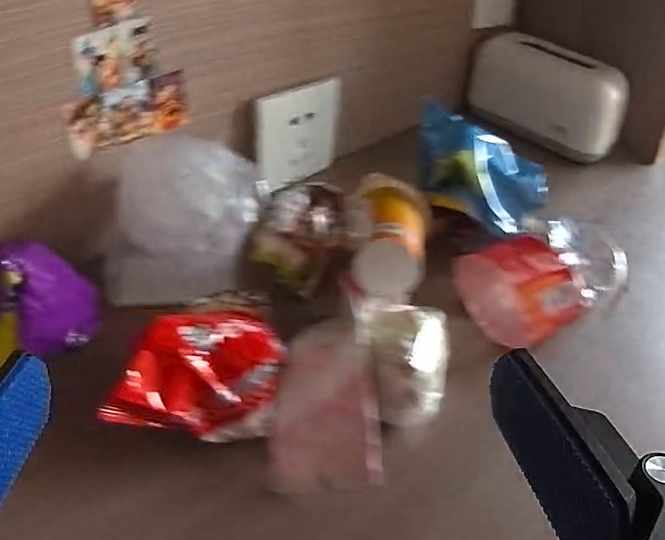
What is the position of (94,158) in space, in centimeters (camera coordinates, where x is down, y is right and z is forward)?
(-7.0, -15.0, 31.7)

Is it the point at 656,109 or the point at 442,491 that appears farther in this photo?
the point at 656,109

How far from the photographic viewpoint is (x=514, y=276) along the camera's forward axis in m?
0.314

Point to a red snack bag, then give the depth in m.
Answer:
(198, 375), 0.230 m

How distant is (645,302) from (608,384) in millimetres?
101

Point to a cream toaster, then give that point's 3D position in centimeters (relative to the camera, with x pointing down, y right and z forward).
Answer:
[546, 98], at (-17.2, 22.8, 51.8)

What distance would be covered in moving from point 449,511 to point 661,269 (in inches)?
11.71

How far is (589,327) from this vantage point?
347 mm

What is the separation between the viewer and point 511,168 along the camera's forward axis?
37.4cm

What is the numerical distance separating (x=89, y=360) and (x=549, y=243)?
300 millimetres

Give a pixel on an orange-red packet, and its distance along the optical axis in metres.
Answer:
(515, 287), 0.310 metres

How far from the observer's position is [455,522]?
239 millimetres

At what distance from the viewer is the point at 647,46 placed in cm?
49.7

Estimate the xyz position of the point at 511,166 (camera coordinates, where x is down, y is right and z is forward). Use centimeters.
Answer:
(-7.1, 13.0, 37.4)

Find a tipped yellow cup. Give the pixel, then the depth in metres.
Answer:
[392,239], 0.297 metres

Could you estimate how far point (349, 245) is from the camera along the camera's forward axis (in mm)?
310

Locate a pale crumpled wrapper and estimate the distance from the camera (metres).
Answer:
[352,388], 0.258 metres

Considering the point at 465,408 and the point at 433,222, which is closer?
the point at 465,408

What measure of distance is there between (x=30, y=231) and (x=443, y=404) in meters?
0.273

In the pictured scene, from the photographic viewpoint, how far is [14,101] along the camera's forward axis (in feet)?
0.844

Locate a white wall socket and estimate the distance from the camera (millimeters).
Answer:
[296,133], 423 millimeters

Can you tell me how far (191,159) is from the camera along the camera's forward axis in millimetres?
304
